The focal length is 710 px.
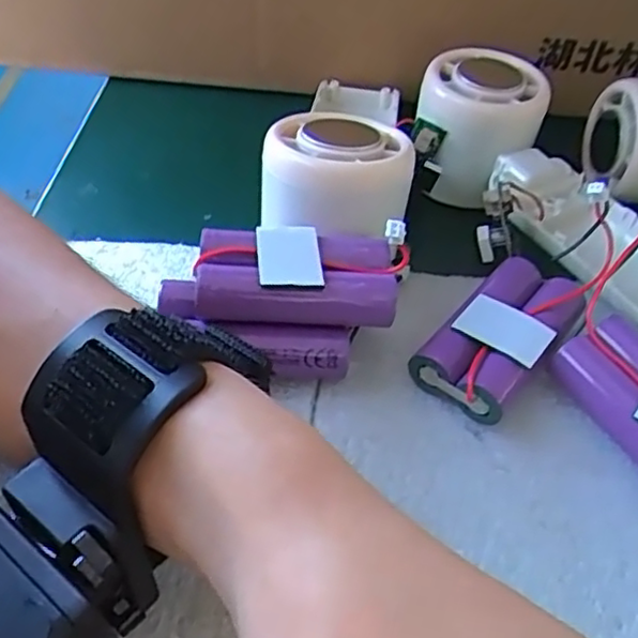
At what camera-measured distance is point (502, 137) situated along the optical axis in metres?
0.314

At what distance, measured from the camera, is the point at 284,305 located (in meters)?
0.233

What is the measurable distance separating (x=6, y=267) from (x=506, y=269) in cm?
17.7

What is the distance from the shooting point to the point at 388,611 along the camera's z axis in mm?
115

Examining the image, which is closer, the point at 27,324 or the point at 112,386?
the point at 112,386

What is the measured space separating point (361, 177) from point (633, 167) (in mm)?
152

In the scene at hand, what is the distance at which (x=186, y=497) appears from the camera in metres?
0.142

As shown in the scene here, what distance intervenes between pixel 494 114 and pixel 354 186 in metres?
0.100

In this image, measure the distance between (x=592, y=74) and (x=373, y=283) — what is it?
0.761 feet

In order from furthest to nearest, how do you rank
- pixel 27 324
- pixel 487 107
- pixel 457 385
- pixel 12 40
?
1. pixel 12 40
2. pixel 487 107
3. pixel 457 385
4. pixel 27 324

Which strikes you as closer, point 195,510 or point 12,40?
point 195,510

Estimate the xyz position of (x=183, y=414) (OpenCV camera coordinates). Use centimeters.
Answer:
(-2.8, 2.0, 14.6)

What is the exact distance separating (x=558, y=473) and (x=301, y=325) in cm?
9.6

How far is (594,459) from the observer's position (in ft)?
0.760

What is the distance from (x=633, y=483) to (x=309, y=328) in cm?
11.5

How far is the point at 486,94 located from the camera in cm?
30.5

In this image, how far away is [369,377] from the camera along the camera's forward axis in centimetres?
25.2

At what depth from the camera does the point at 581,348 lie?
0.798 feet

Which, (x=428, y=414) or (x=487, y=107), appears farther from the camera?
(x=487, y=107)

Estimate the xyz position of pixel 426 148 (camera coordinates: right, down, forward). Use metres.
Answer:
(0.048, -0.076, 0.315)

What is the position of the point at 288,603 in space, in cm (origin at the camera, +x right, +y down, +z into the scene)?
(-0.5, 4.8, 11.8)

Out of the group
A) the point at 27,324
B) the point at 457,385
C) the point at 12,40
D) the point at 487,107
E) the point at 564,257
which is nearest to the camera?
the point at 27,324

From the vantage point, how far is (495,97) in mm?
306
